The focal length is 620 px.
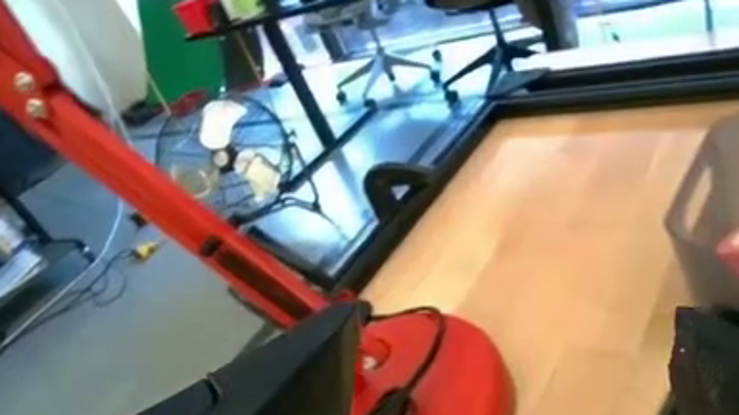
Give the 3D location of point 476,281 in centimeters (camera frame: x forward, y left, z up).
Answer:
(47.5, -8.4, -5.7)

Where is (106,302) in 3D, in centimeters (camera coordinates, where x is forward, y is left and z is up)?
(290.9, 114.9, -42.4)

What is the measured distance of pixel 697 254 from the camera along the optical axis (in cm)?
29.1

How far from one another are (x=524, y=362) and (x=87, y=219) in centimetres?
378.2

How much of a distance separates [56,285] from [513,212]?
3.244 m

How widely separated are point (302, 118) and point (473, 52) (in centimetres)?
101.7

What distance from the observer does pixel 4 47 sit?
1.074 ft

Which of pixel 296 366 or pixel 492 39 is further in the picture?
pixel 492 39

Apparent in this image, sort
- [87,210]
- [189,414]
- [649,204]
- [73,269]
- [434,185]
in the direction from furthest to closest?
1. [87,210]
2. [73,269]
3. [434,185]
4. [649,204]
5. [189,414]

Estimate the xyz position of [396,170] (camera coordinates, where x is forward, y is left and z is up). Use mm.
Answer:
(620, -28, 37)

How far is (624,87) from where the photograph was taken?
24.04 inches

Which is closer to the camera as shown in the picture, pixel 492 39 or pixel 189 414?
pixel 189 414

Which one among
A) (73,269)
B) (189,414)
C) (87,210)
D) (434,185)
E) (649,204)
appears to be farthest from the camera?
(87,210)

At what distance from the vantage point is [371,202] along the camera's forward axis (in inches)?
25.72

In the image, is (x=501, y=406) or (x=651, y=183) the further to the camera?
(x=651, y=183)

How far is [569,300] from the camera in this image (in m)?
0.415

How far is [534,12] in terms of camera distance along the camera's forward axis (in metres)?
2.264

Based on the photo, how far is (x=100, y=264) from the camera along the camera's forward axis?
10.848ft

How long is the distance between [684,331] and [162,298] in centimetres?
277.5

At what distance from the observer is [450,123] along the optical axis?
2974mm

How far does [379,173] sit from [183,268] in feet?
7.882

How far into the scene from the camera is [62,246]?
3456mm

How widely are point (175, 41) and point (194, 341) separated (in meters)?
2.866
